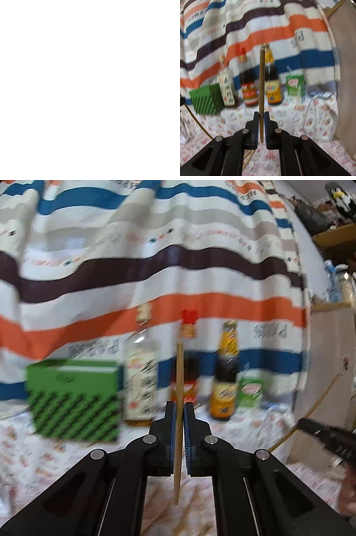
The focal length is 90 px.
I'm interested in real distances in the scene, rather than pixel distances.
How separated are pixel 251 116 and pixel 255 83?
0.144 meters

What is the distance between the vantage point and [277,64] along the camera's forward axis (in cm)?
35.0

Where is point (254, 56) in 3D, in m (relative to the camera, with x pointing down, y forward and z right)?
(-0.133, 0.343, -0.056)

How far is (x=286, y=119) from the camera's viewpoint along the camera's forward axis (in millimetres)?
317

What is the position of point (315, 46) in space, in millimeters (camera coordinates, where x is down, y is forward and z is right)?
(-137, 228, 159)

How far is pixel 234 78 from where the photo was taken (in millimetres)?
371

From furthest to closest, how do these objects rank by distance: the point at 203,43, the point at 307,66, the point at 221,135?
the point at 221,135 > the point at 203,43 > the point at 307,66

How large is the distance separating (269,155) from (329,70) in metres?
0.378

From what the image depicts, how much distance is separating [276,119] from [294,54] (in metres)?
0.278

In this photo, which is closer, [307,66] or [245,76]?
[307,66]

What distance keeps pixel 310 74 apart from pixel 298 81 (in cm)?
6.1

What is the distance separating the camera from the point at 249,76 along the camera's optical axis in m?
0.342

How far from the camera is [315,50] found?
0.229m

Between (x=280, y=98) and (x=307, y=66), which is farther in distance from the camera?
(x=280, y=98)

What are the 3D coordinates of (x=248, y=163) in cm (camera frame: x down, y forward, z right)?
(25.5, 20.2, -5.9)

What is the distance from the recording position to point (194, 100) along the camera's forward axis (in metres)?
0.314

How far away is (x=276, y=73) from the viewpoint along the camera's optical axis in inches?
12.49

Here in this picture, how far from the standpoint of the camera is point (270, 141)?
67 millimetres

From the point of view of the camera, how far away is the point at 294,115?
313 millimetres

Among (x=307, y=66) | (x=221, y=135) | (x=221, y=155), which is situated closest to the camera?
(x=221, y=155)

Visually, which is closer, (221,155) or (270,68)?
(221,155)

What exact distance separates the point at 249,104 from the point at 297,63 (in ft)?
0.869

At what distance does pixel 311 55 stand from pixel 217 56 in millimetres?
439
